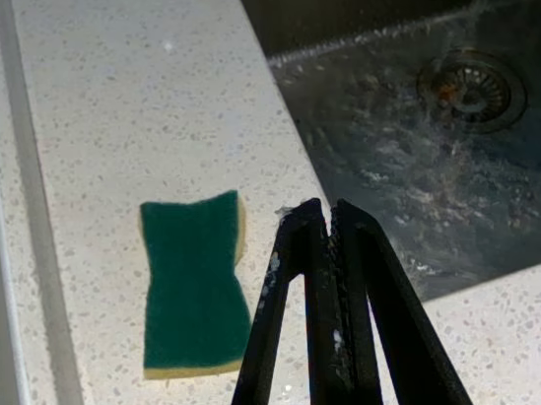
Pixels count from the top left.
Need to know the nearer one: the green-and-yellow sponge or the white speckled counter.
green-and-yellow sponge
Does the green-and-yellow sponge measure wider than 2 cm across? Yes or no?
yes
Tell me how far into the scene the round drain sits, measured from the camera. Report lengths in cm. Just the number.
70.2
